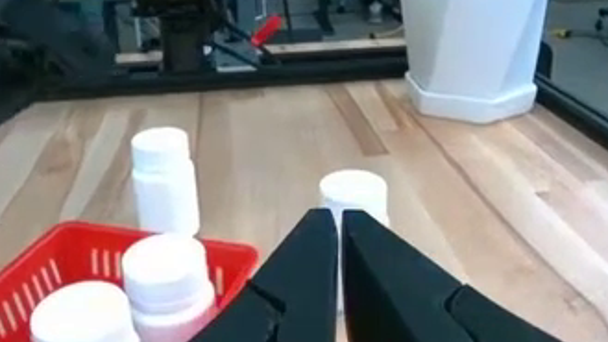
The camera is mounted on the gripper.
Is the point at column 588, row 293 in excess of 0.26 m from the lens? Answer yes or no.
yes
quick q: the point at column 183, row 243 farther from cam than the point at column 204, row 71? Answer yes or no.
no
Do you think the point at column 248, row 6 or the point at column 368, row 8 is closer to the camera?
point at column 248, row 6
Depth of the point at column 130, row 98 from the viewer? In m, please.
0.671
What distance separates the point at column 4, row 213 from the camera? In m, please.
0.445
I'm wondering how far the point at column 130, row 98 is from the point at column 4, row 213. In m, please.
0.254
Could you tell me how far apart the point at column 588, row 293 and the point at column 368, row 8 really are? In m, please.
3.837
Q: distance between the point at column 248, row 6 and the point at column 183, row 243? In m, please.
1.599
